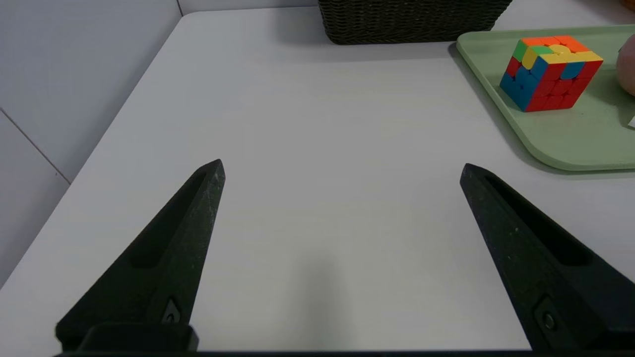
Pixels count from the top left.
Operator: Guess how far the cube is from the lens.
Robot: I'd say 0.302 meters.
Operator: The cube: how wide?
Robot: 0.080 meters, roughly.
